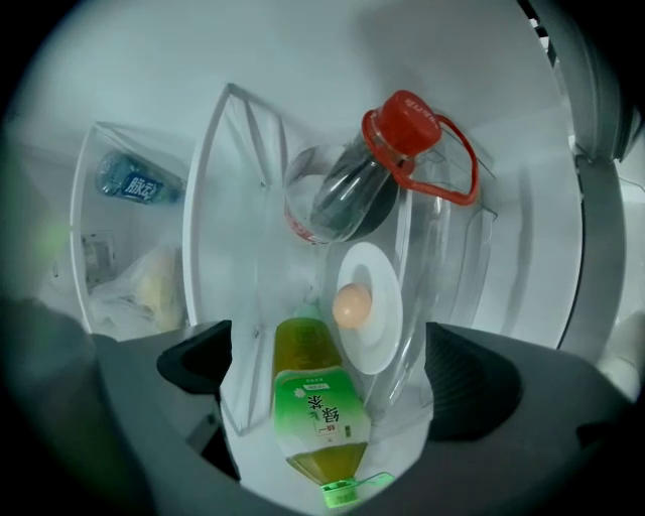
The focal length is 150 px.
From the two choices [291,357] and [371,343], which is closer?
[371,343]

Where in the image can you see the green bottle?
(317, 403)

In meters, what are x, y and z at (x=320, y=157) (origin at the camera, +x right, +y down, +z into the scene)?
(-0.002, -0.092, 0.131)

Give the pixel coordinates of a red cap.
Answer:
[408, 121]

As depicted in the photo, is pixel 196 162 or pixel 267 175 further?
pixel 267 175

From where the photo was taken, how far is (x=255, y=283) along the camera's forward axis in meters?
0.372

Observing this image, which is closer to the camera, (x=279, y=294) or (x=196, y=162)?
(x=196, y=162)

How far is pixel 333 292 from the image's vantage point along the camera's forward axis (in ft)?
1.015

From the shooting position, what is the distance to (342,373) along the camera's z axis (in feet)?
0.580

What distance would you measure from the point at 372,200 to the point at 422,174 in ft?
0.217

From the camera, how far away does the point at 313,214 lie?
0.120m

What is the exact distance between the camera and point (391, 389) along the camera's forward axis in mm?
132

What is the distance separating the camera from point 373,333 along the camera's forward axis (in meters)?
0.158

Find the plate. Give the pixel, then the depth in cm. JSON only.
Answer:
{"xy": [375, 323], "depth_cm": 15.7}

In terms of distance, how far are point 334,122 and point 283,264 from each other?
32.1 centimetres

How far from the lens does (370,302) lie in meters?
0.165

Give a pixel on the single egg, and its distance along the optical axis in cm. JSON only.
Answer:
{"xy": [352, 304], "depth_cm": 16.2}

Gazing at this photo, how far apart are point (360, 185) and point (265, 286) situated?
14.26 inches

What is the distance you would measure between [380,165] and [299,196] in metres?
0.071

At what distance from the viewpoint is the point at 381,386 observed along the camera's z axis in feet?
0.440

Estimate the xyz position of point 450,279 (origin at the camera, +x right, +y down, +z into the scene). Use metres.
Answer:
(0.125, 0.024, 0.123)

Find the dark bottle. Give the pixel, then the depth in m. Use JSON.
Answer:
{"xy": [353, 191], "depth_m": 0.096}
